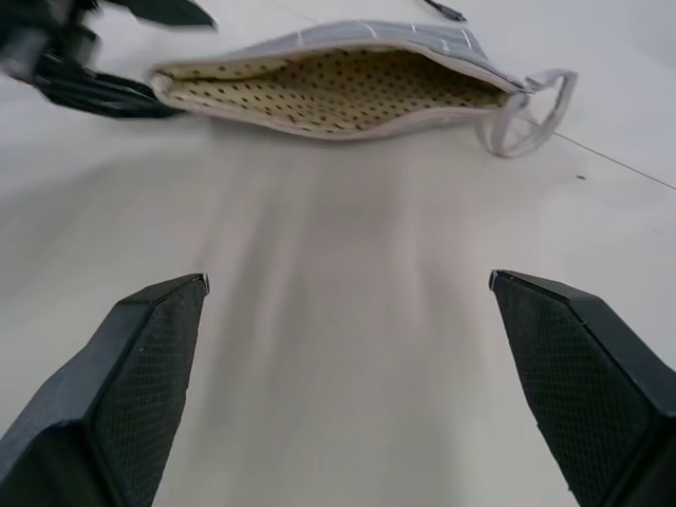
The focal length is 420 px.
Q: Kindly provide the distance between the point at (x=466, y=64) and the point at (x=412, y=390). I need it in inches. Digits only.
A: 6.8
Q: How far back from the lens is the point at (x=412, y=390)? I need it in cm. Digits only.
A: 15.8
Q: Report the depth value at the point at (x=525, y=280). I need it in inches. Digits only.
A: 3.6
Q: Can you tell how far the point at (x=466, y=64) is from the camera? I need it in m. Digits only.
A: 0.223
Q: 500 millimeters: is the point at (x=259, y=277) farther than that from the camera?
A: No.
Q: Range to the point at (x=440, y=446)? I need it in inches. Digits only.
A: 5.6
